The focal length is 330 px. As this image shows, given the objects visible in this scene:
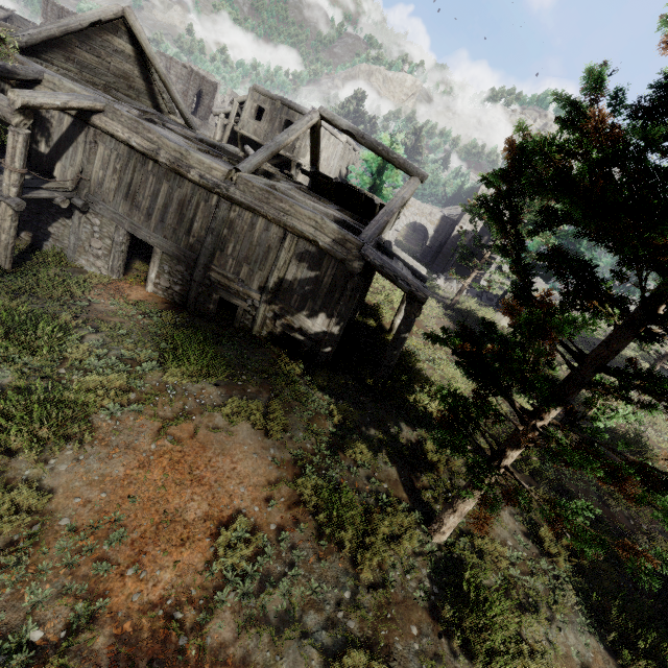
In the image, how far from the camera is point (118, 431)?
6.14 m

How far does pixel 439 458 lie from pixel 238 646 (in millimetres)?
6065

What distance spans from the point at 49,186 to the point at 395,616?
48.4ft

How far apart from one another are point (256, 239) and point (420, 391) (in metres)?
7.16

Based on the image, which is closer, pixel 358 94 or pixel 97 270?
pixel 97 270

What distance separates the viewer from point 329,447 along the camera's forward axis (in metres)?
7.91

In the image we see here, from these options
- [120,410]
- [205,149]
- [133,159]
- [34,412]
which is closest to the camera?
[34,412]

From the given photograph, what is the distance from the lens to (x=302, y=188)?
1598 cm

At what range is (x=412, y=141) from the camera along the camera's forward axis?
59.7m

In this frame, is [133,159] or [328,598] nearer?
[328,598]

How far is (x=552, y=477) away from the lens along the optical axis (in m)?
10.1

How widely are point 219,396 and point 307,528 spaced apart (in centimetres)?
343

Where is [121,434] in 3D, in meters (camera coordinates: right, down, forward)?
(-3.92, 1.86, 6.16)

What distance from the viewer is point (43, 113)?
10766 mm

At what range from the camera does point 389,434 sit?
29.8 ft

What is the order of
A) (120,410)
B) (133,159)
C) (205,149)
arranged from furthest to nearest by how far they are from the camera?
(205,149) > (133,159) > (120,410)

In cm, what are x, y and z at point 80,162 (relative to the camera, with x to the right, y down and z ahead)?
(-831, -564, 1097)

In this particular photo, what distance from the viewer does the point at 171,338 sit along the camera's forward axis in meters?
8.88

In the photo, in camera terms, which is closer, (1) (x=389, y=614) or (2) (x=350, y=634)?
(2) (x=350, y=634)

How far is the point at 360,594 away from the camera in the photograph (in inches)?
217

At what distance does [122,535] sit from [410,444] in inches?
262

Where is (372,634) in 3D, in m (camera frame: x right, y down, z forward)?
(0.58, 4.58, 5.10)

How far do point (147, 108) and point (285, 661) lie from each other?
19380mm
